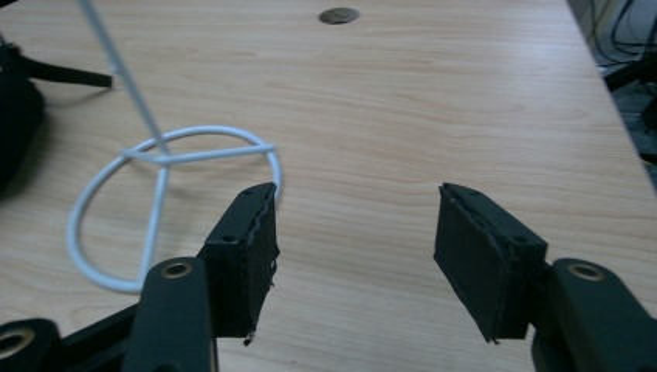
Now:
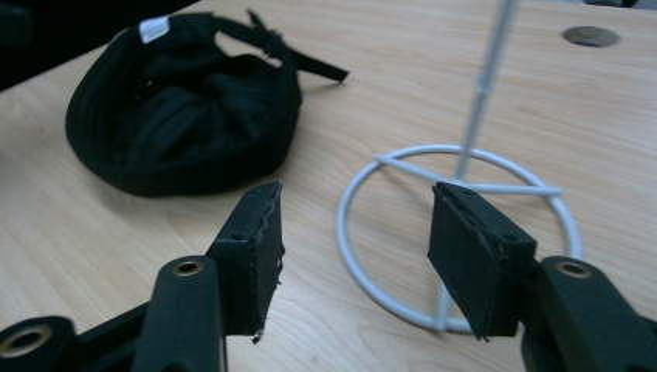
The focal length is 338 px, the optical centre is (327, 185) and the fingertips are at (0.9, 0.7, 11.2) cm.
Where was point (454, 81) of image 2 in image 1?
[218, 69]
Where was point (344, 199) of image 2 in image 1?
[82, 196]
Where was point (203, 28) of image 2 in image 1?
out of view
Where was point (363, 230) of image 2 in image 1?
[99, 221]
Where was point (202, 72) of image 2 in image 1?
out of view
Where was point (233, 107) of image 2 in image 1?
out of view
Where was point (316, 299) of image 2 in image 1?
[34, 298]
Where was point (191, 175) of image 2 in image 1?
out of view
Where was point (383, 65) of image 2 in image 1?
[156, 65]
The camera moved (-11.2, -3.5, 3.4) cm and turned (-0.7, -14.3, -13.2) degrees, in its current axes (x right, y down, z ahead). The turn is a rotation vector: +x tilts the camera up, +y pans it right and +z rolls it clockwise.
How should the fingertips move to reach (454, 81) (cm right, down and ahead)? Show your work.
Match in image 1: (218, 69)
Lens distortion: small
Corrected for the turn = (218, 69) rotated by (0.7, 14.3, 13.2) degrees = (333, 57)
Shift in x = 333 - 454 = -121 px
Pixels from centre = 333 - 327 = 6 px
Depth = (focal length * move right - pixels from centre * move ahead) / shift = (338 * (-11.2) - 6 * 3.4) / (-121) = (-3785.6 - 20.4) / (-121) = -3806 / (-121) = 31.5 cm
Right of the camera = (x - centre x) * depth / focal length = (454 - 327) * 31.5 / 338 = 11.8 cm
Down from the camera = (y - centre y) * depth / focal length = (81 - 185) * 31.5 / 338 = -9.7 cm
From the fingertips = (right, down, depth) - fingertips = (11.8, -9.7, 31.5) - (0.9, 0.7, 11.2) = (10.9, -10.4, 20.3) cm
Would closing now pinch that exact spot? no
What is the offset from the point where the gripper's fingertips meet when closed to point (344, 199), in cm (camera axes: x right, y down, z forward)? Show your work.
Match in image 1: (82, 196)
Lens distortion: small
Corrected for the turn = (82, 196) rotated by (0.7, 14.3, 13.2) degrees = (196, 151)
Shift in x = 196 - 344 = -148 px
Pixels from centre = 196 - 327 = -131 px
Depth = (focal length * move right - pixels from centre * move ahead) / shift = (338 * (-11.2) - (-131) * 3.4) / (-148) = (-3785.6 - (-445.4)) / (-148) = -3340.2 / (-148) = 22.6 cm
Right of the camera = (x - centre x) * depth / focal length = (344 - 327) * 22.6 / 338 = 1.1 cm
Down from the camera = (y - centre y) * depth / focal length = (199 - 185) * 22.6 / 338 = 0.9 cm
From the fingertips = (right, down, depth) - fingertips = (1.1, 0.9, 22.6) - (0.9, 0.7, 11.2) = (0.2, 0.2, 11.4) cm
Would closing now pinch that exact spot? no
